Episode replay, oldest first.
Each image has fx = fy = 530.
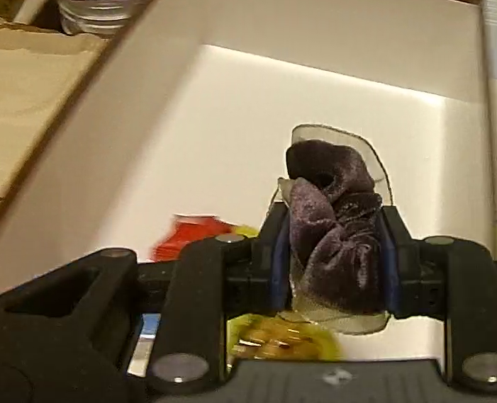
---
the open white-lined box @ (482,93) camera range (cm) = 31.5
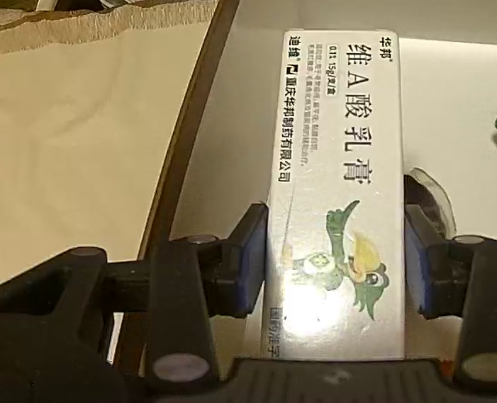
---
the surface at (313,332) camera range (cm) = 13.8
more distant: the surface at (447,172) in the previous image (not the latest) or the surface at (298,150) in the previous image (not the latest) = surface at (447,172) in the previous image (not the latest)
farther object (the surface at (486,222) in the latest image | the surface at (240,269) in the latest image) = surface at (486,222) in the latest image
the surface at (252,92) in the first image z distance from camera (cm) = 46.2
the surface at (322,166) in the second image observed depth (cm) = 15.1
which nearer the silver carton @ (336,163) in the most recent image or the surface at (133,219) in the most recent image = silver carton @ (336,163) in the most recent image
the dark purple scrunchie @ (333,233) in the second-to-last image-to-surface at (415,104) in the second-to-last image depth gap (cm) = 31.9
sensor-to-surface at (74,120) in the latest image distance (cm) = 68.2
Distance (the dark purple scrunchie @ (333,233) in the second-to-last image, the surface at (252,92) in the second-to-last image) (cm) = 34.1
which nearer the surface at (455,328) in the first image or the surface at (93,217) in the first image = surface at (455,328) in the first image
